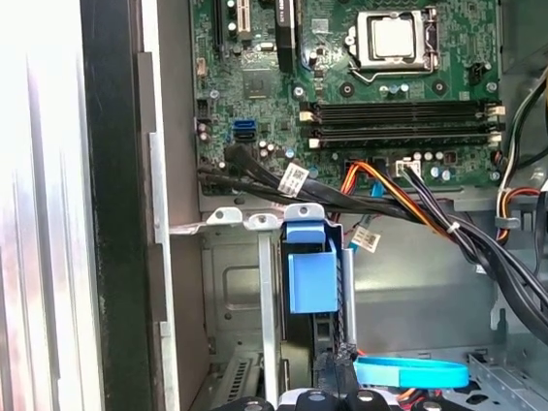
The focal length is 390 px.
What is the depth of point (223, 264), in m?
0.32
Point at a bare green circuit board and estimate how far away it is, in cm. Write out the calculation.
Location: (240, 83)
Endpoints: (195, 85), (497, 85)
Apparent size = 497 - 195 = 302 px
Physical size: about 24.3 cm
Depth = focal length * physical size / apparent size = 390 * 24.3 / 302 = 31.4 cm
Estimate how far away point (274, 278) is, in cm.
17.2
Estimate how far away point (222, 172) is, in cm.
27.2
